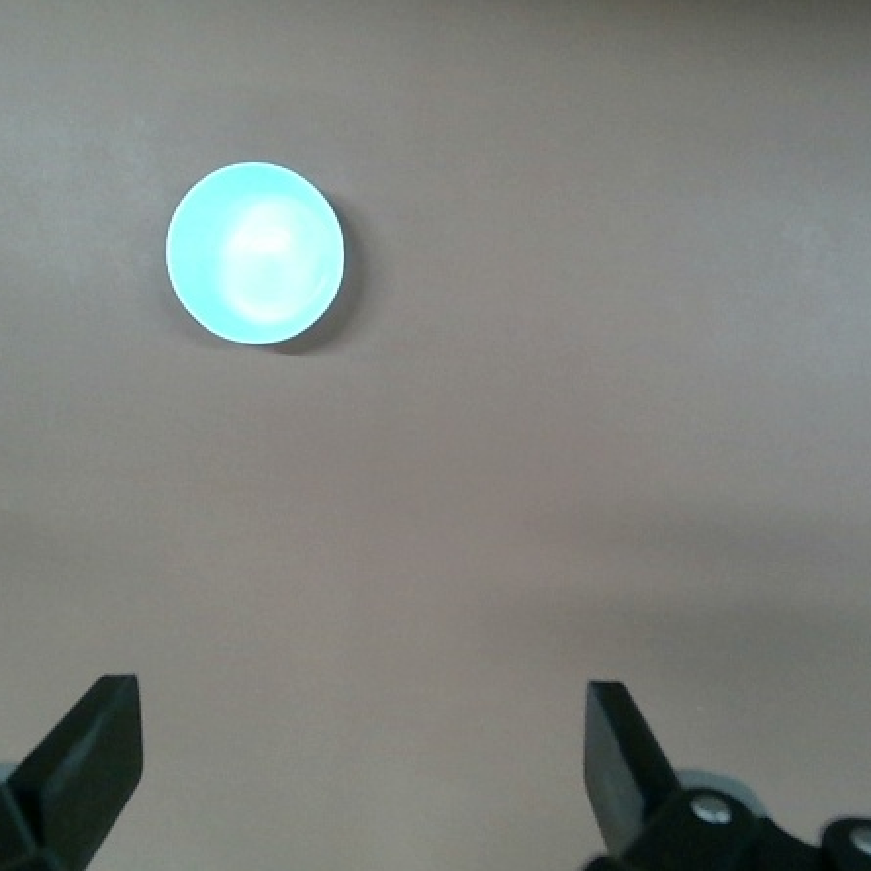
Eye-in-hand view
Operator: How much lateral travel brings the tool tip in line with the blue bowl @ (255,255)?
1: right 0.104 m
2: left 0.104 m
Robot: 2
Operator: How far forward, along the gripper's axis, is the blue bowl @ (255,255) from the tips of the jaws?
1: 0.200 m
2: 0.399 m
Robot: 2
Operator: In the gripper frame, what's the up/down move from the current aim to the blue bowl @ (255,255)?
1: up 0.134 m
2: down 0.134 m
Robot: 1
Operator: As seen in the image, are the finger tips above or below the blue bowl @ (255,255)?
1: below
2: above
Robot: 1
